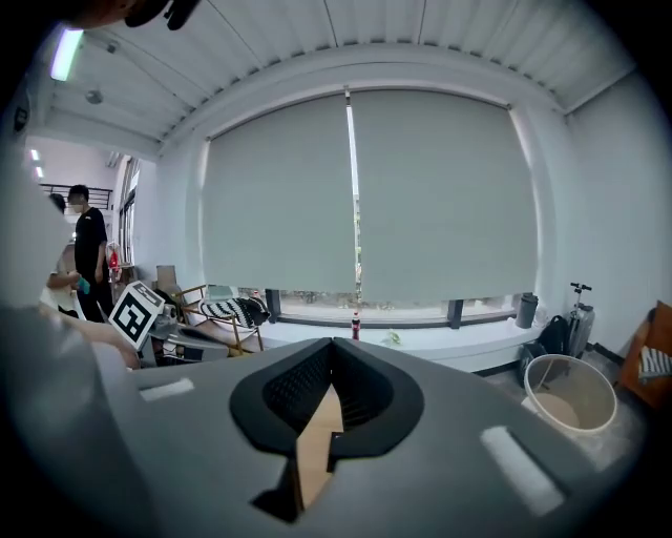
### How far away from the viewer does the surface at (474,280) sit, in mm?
About 1000 millimetres.

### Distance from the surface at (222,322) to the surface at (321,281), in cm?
About 104.8 centimetres.

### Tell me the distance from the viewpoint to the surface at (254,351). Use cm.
About 121.7 centimetres.

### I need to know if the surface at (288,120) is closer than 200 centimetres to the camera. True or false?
True.

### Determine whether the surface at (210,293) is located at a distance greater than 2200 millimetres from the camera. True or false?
False.

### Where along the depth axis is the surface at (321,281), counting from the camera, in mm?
About 1234 millimetres.

